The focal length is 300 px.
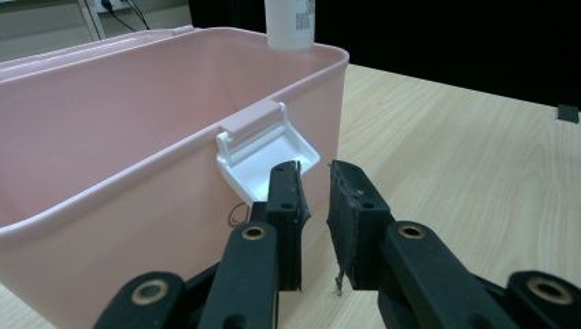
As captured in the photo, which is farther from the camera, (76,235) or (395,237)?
(76,235)

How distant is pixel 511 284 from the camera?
0.059 meters

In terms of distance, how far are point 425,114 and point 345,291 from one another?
0.949 ft

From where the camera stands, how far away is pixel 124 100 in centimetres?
24.3

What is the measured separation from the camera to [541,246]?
0.231 metres

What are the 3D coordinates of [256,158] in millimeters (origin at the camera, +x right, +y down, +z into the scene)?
(-16, -3, 147)

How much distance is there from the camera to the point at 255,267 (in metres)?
0.059

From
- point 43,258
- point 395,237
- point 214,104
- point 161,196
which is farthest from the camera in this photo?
point 214,104

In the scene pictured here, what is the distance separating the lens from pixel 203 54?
0.283 m

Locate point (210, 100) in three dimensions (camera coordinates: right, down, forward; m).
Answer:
(-0.083, -0.067, 0.310)

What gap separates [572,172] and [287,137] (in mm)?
320

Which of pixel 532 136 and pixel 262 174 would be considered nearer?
pixel 262 174

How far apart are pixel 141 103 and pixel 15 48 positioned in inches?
53.55

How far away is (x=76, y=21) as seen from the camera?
1.261 meters

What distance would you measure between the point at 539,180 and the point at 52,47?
164.0 cm

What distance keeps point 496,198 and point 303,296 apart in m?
0.204

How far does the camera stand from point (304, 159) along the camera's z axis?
0.159m

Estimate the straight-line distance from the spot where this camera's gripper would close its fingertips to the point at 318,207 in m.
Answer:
0.154

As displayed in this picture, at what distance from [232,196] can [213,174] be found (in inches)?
0.91

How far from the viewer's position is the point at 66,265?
10.4 cm

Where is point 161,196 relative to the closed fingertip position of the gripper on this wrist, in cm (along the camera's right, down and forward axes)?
(-6.3, 0.6, 1.0)

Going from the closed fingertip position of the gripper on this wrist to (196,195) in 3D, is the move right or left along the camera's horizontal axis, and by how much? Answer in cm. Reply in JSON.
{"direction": "left", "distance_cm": 5.3}

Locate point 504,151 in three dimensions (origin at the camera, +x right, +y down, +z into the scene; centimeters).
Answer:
(24.0, -1.5, 33.0)

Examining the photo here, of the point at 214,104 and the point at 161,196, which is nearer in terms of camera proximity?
the point at 161,196

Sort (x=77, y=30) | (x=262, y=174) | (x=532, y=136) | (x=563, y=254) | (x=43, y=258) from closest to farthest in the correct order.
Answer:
1. (x=43, y=258)
2. (x=262, y=174)
3. (x=563, y=254)
4. (x=532, y=136)
5. (x=77, y=30)

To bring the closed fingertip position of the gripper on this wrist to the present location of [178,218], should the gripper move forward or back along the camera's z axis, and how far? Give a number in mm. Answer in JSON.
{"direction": "forward", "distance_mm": 23}

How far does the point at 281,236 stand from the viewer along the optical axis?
7.8 cm
